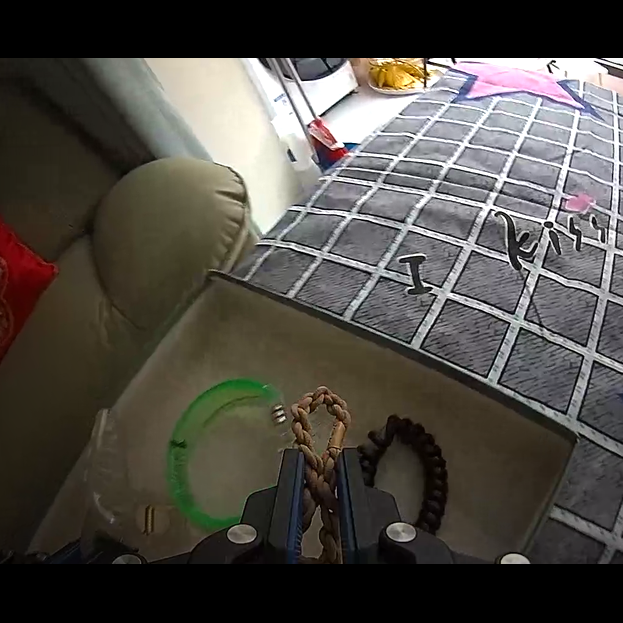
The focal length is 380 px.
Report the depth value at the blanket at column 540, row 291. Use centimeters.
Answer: about 17.5 cm
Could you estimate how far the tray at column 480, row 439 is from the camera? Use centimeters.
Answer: about 13.3 cm
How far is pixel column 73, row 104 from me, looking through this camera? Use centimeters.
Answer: about 68.5 cm
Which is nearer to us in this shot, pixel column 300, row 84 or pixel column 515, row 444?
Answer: pixel column 515, row 444
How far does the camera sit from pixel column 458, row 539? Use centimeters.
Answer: about 11.9 cm
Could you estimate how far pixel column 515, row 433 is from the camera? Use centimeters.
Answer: about 12.0 cm
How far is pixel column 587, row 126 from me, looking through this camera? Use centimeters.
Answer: about 25.1 cm
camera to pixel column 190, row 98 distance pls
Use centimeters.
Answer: about 82.3 cm
